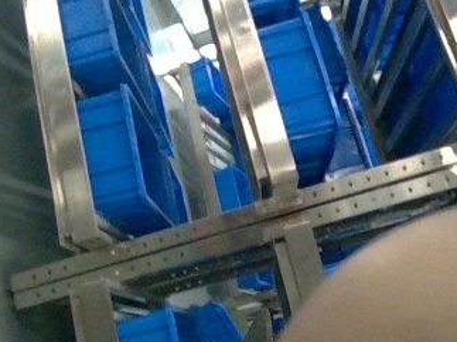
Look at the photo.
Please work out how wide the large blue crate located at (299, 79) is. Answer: Looks like 136 millimeters.
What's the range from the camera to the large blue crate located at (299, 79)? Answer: It's roughly 1468 millimeters from the lens.
